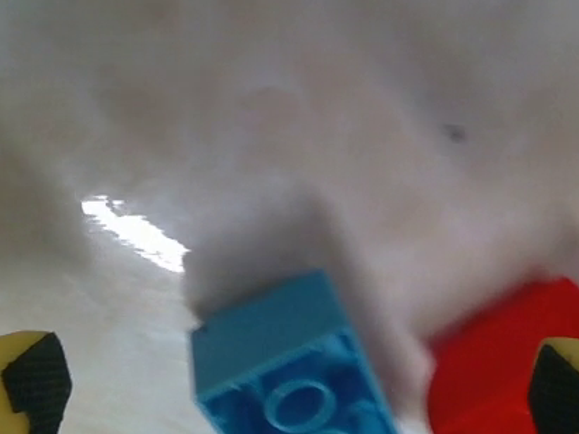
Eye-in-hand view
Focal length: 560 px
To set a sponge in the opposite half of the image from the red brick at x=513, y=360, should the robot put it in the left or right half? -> left
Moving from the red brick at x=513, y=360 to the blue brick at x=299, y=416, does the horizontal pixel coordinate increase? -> no
